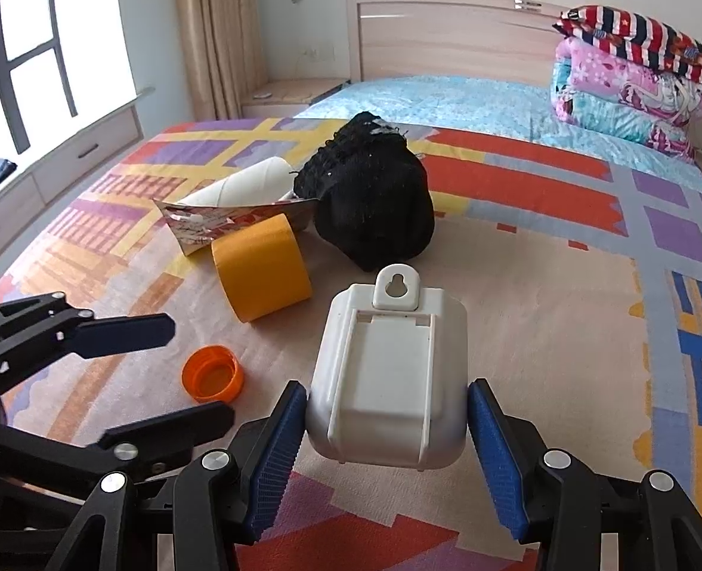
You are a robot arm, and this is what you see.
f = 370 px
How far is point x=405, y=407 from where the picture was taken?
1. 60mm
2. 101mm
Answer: 2.
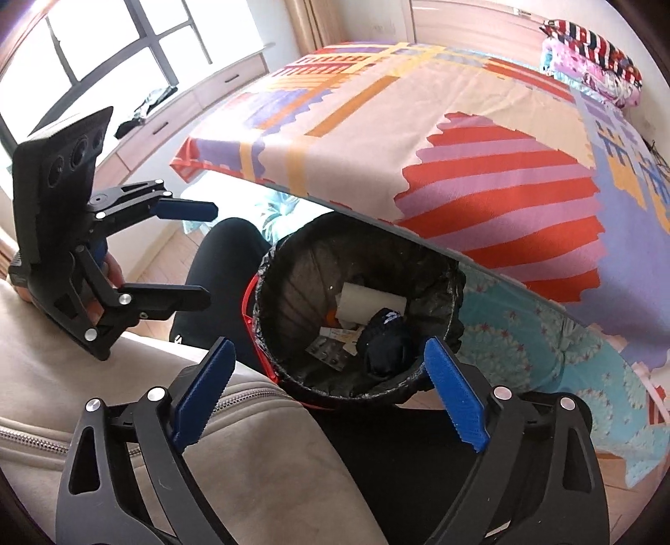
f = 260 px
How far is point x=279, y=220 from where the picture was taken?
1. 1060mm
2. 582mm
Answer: 2.
